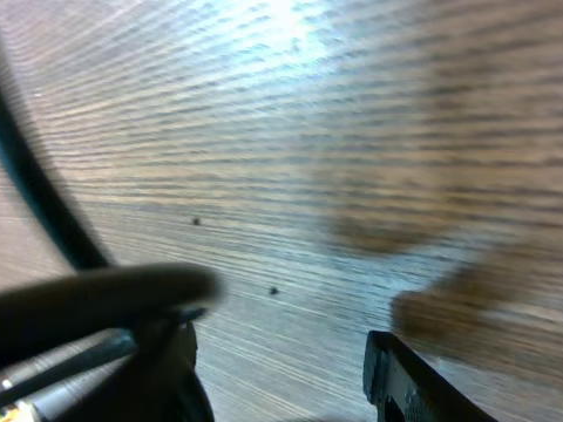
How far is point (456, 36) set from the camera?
0.063m

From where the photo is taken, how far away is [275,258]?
0.373 feet

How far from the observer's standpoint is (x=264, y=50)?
0.087 metres

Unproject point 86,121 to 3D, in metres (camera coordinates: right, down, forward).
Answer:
(-0.076, -0.035, 0.149)

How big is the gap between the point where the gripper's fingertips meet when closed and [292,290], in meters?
0.023

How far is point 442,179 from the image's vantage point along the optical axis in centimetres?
7.4

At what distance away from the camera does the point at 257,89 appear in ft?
0.304

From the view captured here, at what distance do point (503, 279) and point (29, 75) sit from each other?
0.189 m

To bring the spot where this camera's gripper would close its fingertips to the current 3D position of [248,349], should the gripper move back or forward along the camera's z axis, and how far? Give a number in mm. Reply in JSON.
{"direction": "forward", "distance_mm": 49}

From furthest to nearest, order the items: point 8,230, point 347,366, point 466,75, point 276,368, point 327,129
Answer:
point 8,230
point 276,368
point 347,366
point 327,129
point 466,75

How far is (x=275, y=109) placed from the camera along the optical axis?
0.301 feet

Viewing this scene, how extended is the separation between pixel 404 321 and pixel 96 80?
126 millimetres

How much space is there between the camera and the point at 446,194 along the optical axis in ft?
0.246

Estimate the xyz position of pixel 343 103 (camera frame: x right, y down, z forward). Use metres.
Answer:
(0.013, -0.023, 0.081)

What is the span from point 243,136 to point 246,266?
44 millimetres

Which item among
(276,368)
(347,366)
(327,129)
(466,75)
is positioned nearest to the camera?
(466,75)

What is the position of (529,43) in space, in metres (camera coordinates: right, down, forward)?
(0.038, -0.026, 0.058)

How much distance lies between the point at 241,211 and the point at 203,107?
32 millimetres

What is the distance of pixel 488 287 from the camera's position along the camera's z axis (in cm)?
7.7

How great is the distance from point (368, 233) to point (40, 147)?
0.171 meters

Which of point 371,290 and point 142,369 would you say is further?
point 371,290

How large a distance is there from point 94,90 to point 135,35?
0.117 feet

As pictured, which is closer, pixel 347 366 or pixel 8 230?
pixel 347 366

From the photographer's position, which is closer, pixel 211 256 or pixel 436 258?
pixel 436 258

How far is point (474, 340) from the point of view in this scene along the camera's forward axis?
3.32 inches

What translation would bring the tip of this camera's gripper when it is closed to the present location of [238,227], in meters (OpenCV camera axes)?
(-0.014, -0.029, 0.023)

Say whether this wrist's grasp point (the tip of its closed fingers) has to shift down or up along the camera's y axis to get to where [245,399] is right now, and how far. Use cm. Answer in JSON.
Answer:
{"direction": "down", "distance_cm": 4.6}
